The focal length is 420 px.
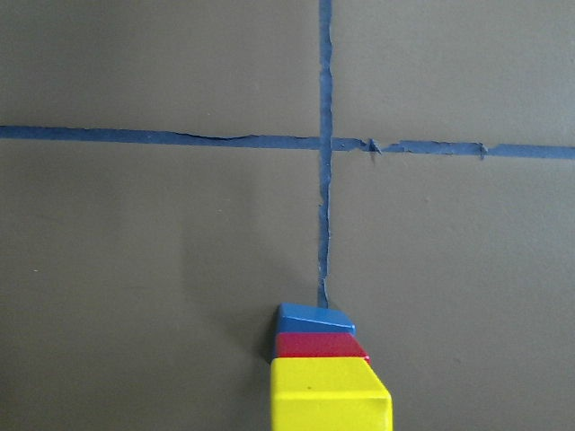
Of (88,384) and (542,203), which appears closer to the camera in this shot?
(88,384)

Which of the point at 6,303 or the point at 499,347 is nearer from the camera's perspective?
the point at 6,303

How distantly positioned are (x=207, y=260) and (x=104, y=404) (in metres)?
0.13

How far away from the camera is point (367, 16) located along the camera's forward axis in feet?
1.08

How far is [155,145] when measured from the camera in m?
0.32

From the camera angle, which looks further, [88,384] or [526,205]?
[526,205]

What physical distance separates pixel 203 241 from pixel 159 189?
5.2cm

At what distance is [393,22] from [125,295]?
0.974 ft

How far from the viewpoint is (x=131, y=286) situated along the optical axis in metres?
0.32

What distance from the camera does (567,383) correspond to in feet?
1.09

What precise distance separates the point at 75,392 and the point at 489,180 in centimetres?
35.8

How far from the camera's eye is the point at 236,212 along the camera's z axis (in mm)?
321

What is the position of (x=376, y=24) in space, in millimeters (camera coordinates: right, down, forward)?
(70, -153, 330)

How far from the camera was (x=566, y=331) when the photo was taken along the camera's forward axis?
33.3 cm

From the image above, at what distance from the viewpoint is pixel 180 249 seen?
31.8 cm

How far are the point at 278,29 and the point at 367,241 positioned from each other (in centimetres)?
17.9

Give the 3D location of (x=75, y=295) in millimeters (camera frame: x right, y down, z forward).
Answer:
(-159, 58, 312)

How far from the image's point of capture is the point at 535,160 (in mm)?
335

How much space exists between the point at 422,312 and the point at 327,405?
16.7 centimetres

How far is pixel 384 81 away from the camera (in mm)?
329

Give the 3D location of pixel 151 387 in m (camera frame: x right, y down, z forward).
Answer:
(-0.103, 0.128, 0.314)
